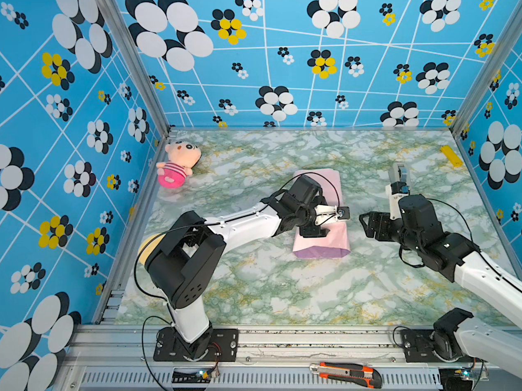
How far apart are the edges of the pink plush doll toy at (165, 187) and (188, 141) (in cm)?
17.5
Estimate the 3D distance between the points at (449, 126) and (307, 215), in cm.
83.2
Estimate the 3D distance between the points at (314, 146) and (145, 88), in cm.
65.0
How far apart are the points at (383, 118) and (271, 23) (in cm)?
58.8
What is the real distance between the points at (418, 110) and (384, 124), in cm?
14.3
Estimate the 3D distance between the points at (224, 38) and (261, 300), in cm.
79.8
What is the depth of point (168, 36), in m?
0.966
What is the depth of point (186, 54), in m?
1.015
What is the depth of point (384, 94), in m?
1.144
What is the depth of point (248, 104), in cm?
118.3
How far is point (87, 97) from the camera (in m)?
0.808
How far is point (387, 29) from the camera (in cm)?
95.5
